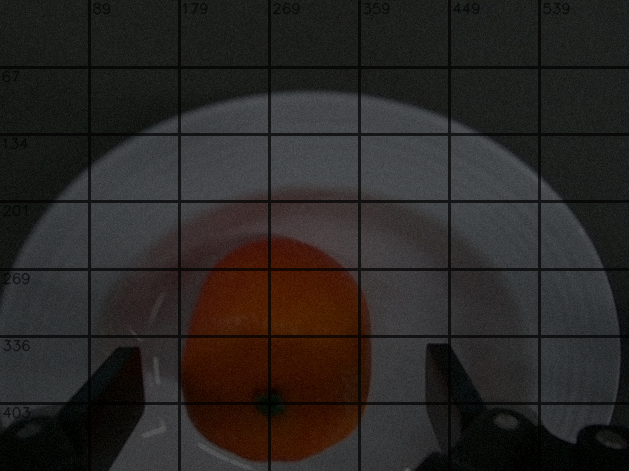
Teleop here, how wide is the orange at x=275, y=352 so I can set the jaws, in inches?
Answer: Around 2.2 inches.
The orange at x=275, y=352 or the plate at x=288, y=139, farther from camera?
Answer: The plate.
